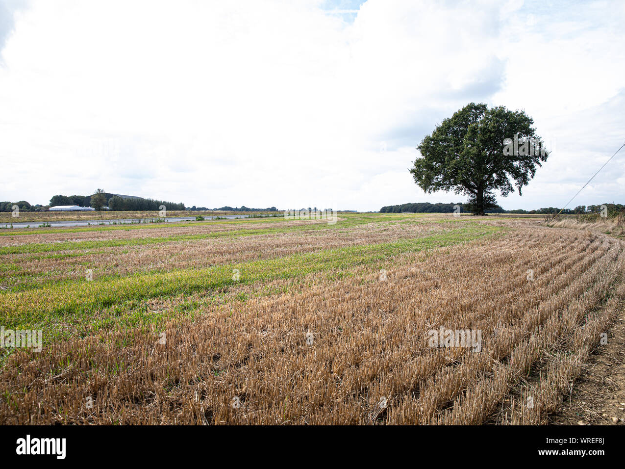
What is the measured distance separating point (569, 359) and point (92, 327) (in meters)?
8.24

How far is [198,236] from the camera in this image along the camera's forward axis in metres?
25.0

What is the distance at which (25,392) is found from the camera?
317 centimetres

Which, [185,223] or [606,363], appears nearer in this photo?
[606,363]

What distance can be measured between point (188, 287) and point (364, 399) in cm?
636

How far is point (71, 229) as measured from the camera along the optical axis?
122 feet

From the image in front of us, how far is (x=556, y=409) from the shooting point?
10.2ft

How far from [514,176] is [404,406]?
58.9m

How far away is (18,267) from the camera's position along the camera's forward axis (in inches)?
416

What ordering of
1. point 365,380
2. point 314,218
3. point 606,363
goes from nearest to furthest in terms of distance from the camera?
point 365,380
point 606,363
point 314,218

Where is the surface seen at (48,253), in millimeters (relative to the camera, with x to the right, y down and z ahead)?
(-14713, 1094, 14294)

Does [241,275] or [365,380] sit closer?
[365,380]

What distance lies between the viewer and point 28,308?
18.6 feet

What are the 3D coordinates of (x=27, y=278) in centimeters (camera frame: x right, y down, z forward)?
(-968, 150, 870)

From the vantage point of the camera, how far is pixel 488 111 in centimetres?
4714

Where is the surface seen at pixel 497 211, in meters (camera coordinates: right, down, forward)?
(55.75, -6.80, 78.49)

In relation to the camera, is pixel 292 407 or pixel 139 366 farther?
pixel 139 366

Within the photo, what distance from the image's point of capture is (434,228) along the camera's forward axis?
91.7ft

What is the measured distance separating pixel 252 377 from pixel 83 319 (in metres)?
4.41

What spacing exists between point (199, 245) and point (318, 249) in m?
8.68

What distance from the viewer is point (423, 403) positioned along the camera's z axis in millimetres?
2992

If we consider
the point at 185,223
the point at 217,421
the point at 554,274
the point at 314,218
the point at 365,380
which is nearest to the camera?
the point at 217,421
